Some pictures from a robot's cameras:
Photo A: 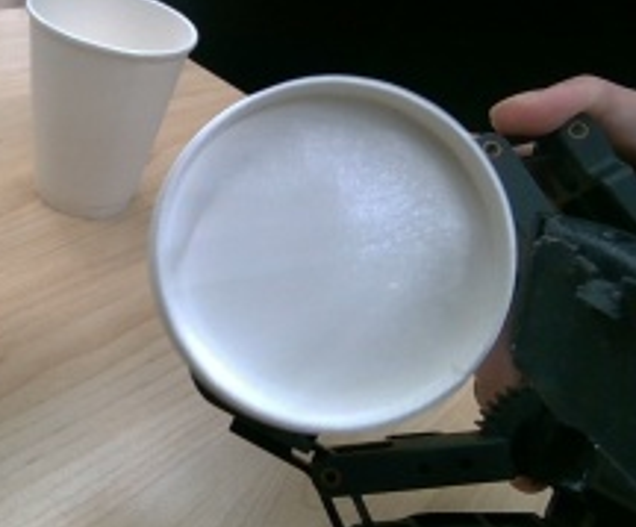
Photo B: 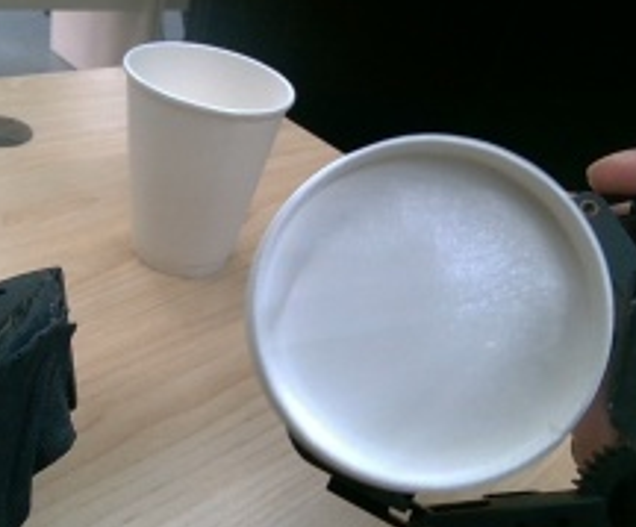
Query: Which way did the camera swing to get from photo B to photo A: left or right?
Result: right
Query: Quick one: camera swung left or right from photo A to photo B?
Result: left
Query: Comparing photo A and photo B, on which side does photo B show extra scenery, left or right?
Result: left
